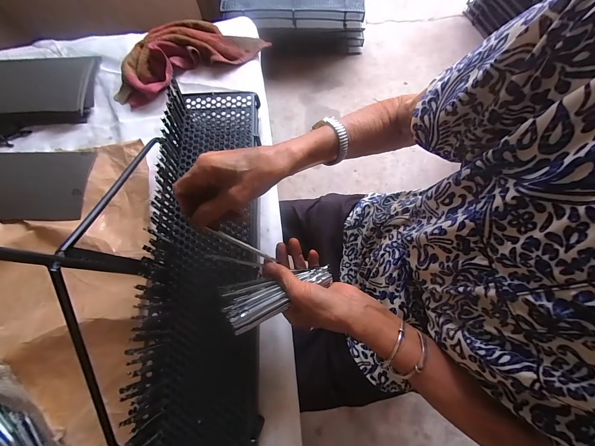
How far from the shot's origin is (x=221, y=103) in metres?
0.465

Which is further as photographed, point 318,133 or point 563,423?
point 318,133

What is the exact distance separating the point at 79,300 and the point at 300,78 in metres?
1.359

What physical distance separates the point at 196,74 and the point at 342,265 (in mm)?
526

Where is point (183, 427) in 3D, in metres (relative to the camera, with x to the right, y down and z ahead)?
(-0.161, 0.290, 0.375)

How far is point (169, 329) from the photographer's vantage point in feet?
1.459

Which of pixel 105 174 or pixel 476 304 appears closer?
pixel 476 304

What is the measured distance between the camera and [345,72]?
1417mm

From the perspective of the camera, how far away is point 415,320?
0.360 metres

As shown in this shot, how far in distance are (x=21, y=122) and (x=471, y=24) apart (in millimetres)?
2027

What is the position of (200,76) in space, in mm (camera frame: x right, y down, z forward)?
(-216, -327, 590)

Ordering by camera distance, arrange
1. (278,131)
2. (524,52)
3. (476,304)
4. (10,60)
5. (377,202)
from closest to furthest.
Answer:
(524,52)
(476,304)
(377,202)
(10,60)
(278,131)

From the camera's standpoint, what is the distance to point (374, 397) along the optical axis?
0.466 meters

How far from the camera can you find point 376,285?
430 millimetres

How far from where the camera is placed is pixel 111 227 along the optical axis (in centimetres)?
48.0

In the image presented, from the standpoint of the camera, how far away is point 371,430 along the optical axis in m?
0.925

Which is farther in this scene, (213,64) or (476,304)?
(213,64)

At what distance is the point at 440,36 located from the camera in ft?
4.863

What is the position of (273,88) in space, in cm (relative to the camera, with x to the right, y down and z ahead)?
(-12.1, -68.2, 134.6)

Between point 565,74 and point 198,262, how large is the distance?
1.352ft

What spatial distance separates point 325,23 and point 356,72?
29.2 centimetres

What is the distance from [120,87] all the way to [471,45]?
1756mm

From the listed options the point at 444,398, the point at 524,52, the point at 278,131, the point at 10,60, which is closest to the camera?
the point at 524,52
